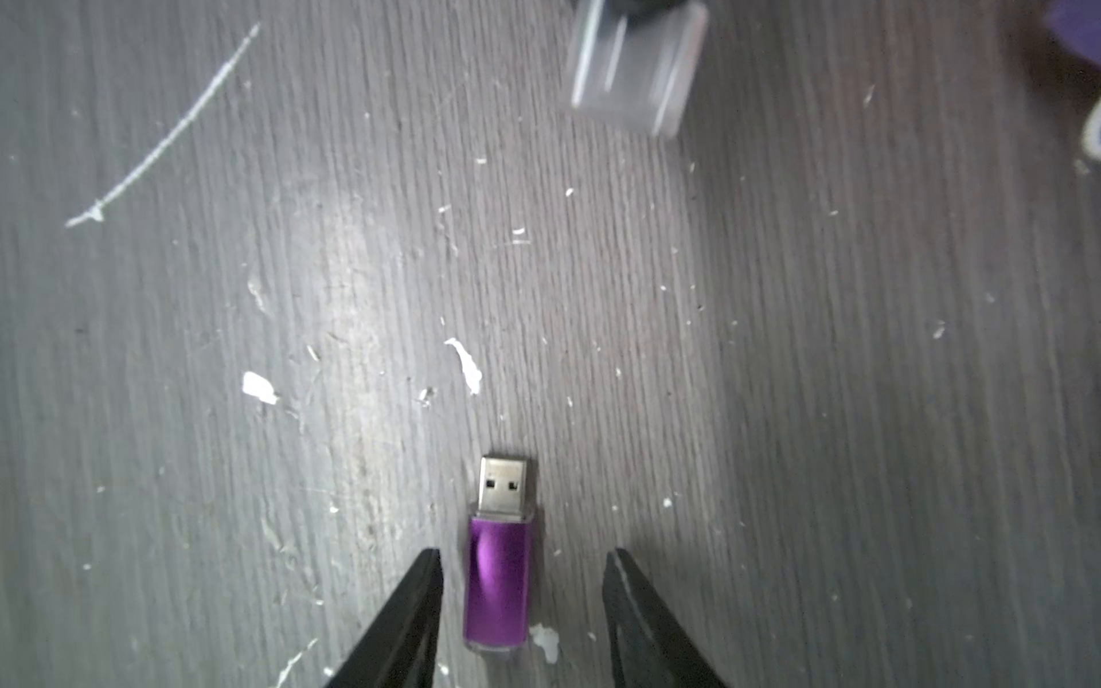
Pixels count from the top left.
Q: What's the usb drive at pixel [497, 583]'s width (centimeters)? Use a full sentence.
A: Width-wise, the usb drive at pixel [497, 583] comes in at 1.7 cm.
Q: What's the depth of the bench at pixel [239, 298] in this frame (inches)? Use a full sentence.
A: The estimated depth of the bench at pixel [239, 298] from the camera is 4.4 in.
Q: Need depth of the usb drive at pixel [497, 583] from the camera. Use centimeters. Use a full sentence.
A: The distance from the camera to the usb drive at pixel [497, 583] is 9.9 cm.
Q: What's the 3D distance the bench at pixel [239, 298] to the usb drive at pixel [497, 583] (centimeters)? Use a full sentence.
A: The bench at pixel [239, 298] and the usb drive at pixel [497, 583] are 10.4 cm apart.
